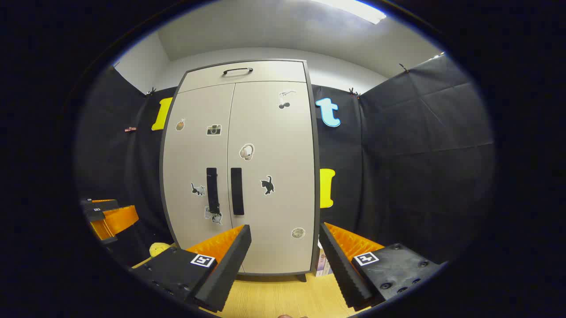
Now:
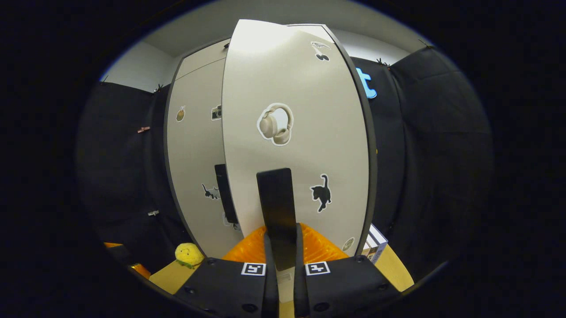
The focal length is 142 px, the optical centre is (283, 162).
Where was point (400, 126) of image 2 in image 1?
[359, 150]
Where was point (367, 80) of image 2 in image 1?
[334, 110]
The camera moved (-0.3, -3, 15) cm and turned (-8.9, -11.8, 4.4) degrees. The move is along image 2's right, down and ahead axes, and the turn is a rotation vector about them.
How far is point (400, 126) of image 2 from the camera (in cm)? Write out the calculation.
In image 1: (359, 150)
Lens distortion: too large to triangulate
Depth: about 65.0 cm
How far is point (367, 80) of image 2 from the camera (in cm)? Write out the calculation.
In image 1: (334, 110)
Lens distortion: too large to triangulate
Depth: about 64.2 cm
